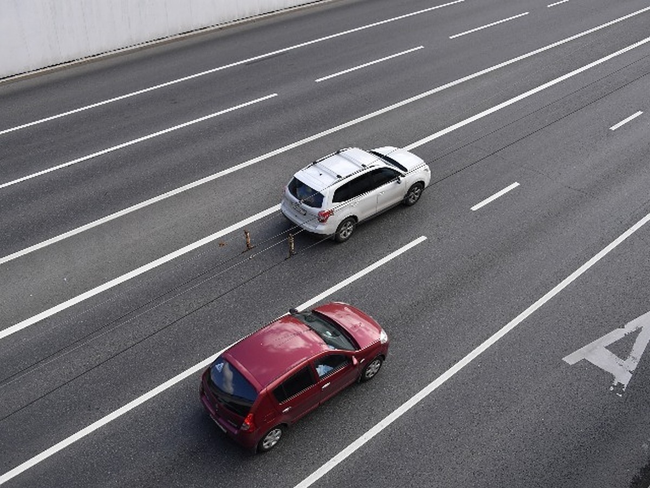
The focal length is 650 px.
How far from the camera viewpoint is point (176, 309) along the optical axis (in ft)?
48.1

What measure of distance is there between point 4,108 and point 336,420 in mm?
16907

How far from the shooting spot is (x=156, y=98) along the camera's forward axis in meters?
23.0

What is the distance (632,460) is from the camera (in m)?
11.9

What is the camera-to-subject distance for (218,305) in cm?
1482

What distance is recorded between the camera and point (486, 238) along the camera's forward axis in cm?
1717

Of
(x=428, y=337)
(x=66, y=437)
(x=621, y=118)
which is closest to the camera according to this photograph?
(x=66, y=437)

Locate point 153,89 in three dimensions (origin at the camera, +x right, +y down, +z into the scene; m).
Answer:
(-6.28, -5.63, 23.59)

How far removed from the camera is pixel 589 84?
25031 mm

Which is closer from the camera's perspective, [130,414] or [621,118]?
[130,414]

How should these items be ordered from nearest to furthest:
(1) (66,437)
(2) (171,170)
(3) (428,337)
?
(1) (66,437) → (3) (428,337) → (2) (171,170)

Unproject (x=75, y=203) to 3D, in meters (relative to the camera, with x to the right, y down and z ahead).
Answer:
(-6.88, -1.11, 17.81)

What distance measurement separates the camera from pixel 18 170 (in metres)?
19.1

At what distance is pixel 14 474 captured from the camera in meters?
11.3

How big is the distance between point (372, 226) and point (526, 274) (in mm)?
4196

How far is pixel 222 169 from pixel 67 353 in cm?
770

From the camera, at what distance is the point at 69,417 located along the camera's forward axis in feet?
40.4

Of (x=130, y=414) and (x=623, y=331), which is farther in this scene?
(x=623, y=331)

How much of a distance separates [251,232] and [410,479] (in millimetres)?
7882

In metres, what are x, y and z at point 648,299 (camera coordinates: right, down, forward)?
(7.76, 1.32, 15.48)

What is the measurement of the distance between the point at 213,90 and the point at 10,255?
1030cm

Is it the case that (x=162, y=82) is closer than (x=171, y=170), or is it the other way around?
(x=171, y=170)

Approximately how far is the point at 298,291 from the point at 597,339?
22.5 feet
